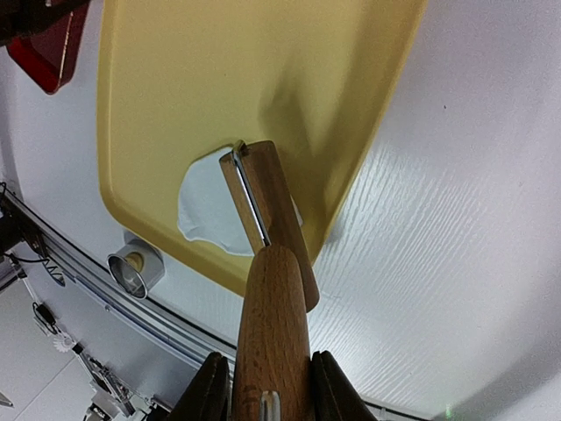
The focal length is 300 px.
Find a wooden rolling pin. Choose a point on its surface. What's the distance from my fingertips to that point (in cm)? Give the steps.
Where the fingertips would meet: pixel (281, 362), depth ≈ 9.4 cm
Wooden rolling pin: pixel (273, 346), depth ≈ 8.8 cm
Forward = object depth − fingertip depth = 8.8 − 9.4 = -0.6 cm
Right of the fingertips ≈ -0.2 cm
Down from the fingertips ≈ -0.9 cm
Total distance = √(forward² + right² + down²) = √((-0.6)² + (-0.2)² + (-0.9)²) = 1.1 cm
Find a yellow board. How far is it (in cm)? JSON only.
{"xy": [199, 76], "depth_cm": 18.8}
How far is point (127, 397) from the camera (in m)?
0.79
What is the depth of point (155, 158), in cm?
23.9
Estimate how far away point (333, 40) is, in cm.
14.6
